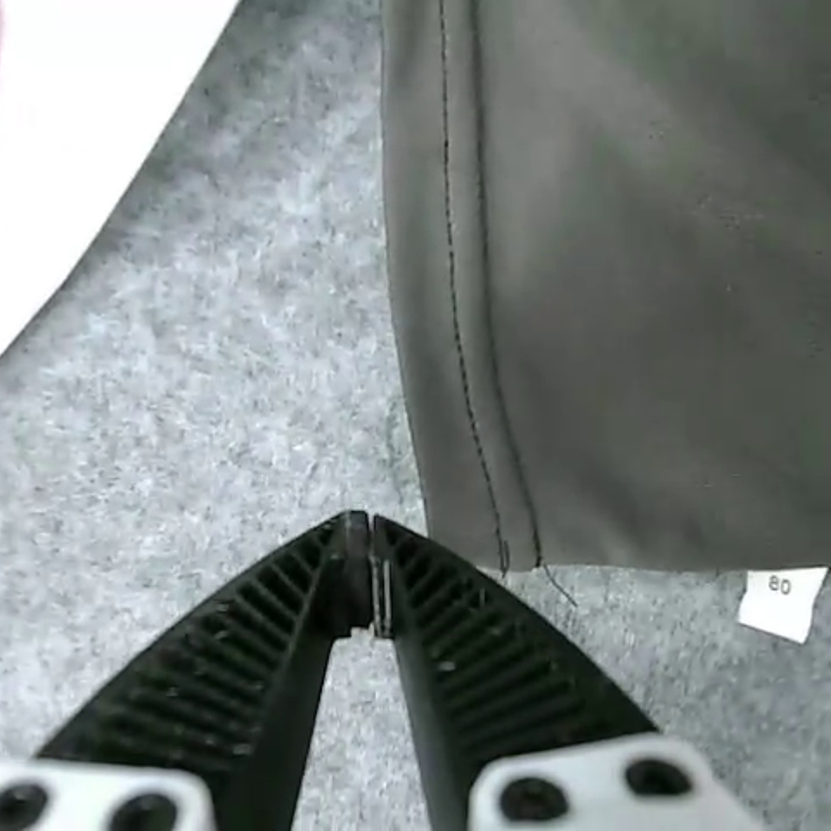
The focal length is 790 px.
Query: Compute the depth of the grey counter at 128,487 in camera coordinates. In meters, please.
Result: 0.164 m
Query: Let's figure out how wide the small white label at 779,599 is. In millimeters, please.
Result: 15 mm
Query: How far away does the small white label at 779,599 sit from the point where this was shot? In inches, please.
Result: 6.5 in
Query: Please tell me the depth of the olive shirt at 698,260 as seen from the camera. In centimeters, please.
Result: 15.3 cm
